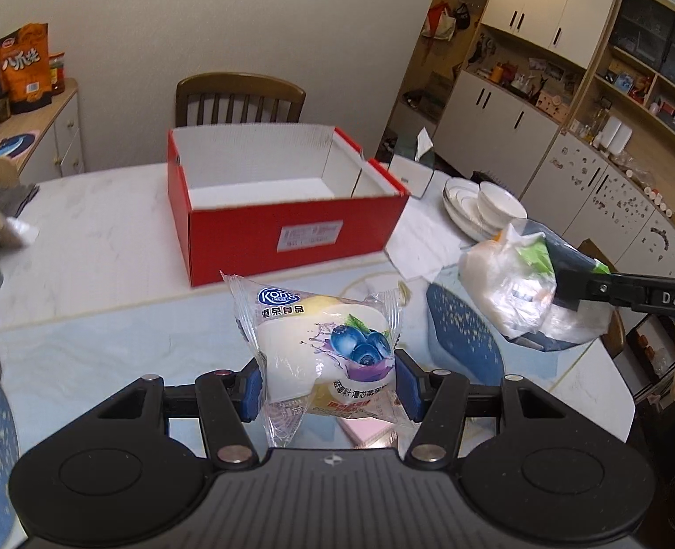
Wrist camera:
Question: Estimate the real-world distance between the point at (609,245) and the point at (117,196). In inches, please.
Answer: Roughly 90.7 inches

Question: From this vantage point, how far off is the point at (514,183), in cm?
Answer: Roughly 207.4 centimeters

